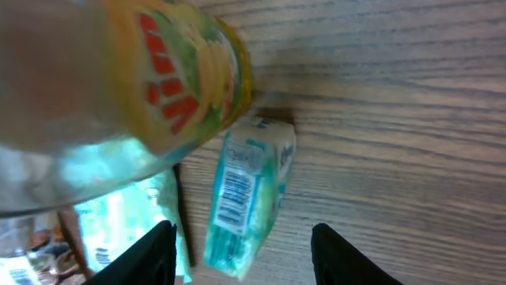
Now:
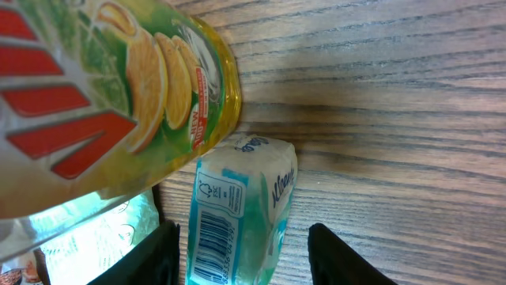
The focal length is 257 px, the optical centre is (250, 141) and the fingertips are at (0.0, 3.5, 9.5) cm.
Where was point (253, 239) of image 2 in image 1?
[265, 191]
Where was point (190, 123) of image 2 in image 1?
[222, 105]
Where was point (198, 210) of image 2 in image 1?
[223, 170]
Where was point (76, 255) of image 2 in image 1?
[105, 215]
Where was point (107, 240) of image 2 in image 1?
[135, 202]
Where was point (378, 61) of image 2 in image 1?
[362, 62]
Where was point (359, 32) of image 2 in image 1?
[348, 38]
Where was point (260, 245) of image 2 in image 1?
[270, 196]
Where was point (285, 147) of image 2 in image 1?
[287, 127]
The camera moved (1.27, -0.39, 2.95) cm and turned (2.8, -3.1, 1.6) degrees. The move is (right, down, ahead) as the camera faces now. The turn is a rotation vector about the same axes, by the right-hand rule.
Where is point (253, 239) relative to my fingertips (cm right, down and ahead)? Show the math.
In image 1: (265, 191)
Lens distortion: small
Corrected for the turn = (265, 191) rotated by (-2.8, 3.1, -1.6) degrees = (281, 204)
Disparity in y = 204 - 239 = -35 px
Pixels from centre = 204 - 141 = 63 px
Depth = (focal length * move down - pixels from centre * move ahead) / disparity = (257 * (-0.39) - 63 * 2.95) / (-35) = (-100.23 - 185.85) / (-35) = -286.08 / (-35) = 8.2 cm
Right of the camera = (x - centre x) * depth / focal length = (253 - 250) * 8.2 / 257 = 0.1 cm
Down from the camera = (y - centre y) * depth / focal length = (239 - 141) * 8.2 / 257 = 3.1 cm
From the fingertips = (right, down, depth) - fingertips = (0.1, 3.1, 8.2) - (0.0, 3.5, 9.5) = (0.1, -0.4, -1.3) cm
Between the fingers? yes
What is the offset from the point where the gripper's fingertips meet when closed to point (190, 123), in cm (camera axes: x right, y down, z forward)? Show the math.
In image 1: (222, 105)
Lens distortion: small
Corrected for the turn = (222, 105) rotated by (-2.8, 3.1, -1.6) degrees = (235, 118)
Disparity in x = 235 - 190 = 45 px
Pixels from centre = 235 - 250 = -15 px
Depth = (focal length * move right - pixels from centre * move ahead) / disparity = (257 * 1.27 - (-15) * 2.95) / 45 = (326.39 - (-44.25)) / 45 = 370.64 / 45 = 8.2 cm
Right of the camera = (x - centre x) * depth / focal length = (190 - 250) * 8.2 / 257 = -1.9 cm
Down from the camera = (y - centre y) * depth / focal length = (123 - 141) * 8.2 / 257 = -0.6 cm
From the fingertips = (right, down, depth) - fingertips = (-1.9, -0.6, 8.2) - (0.0, 3.5, 9.5) = (-1.9, -4.1, -1.3) cm
Between the fingers? no
